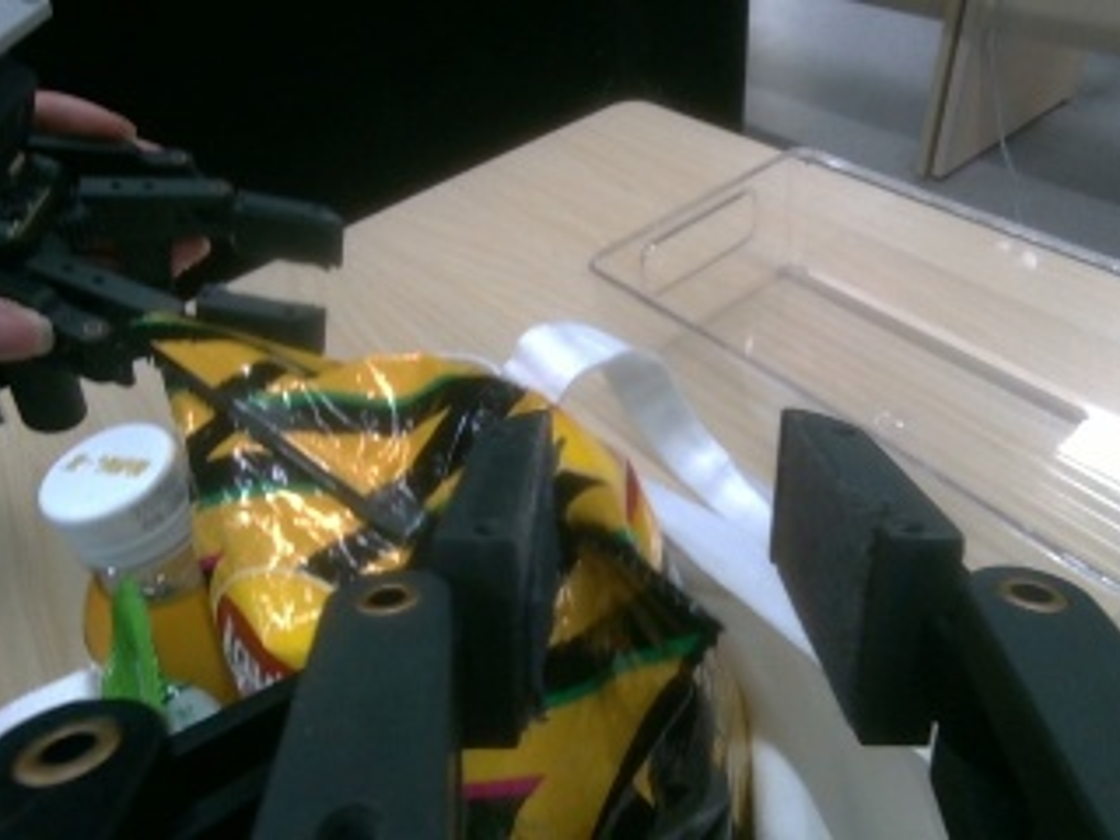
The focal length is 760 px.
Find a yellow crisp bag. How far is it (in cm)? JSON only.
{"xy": [628, 768], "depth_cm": 12.0}
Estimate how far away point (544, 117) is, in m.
1.474
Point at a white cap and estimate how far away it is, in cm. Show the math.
Position in the image: (110, 495)
Edge pixels: (96, 436), (139, 566)
Size in the image = √((139 - 96)² + (566 - 436)²) = 137 px
Real size ≈ 3.1 cm
Depth = focal length · real size / size in the image = 760 · 3.1 / 137 = 17.2 cm
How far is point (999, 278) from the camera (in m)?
0.440
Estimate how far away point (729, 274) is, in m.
0.473
